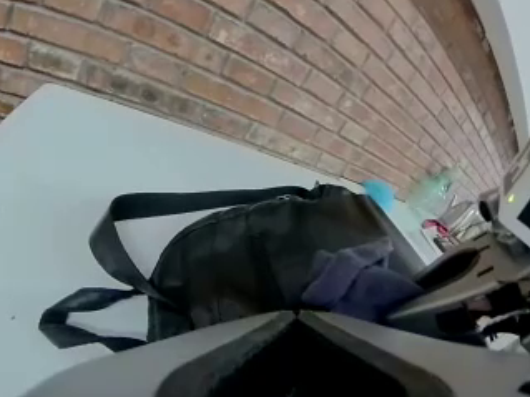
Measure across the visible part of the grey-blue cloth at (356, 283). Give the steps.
Actual span: about 8.4 cm
Endpoints: (303, 294), (401, 275)
Span in pixels = sqrt((401 - 303)^2 + (294 - 275)^2) = 100 px
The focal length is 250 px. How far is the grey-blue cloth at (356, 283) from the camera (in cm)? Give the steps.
Depth = focal length * actual span / span in pixels = 250 * 8.4 / 100 = 21.0 cm
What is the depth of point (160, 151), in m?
0.389
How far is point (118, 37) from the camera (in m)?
0.353
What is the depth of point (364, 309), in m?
0.191
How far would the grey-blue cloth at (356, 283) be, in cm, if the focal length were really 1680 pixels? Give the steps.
Depth = focal length * actual span / span in pixels = 1680 * 8.4 / 100 = 141.1 cm
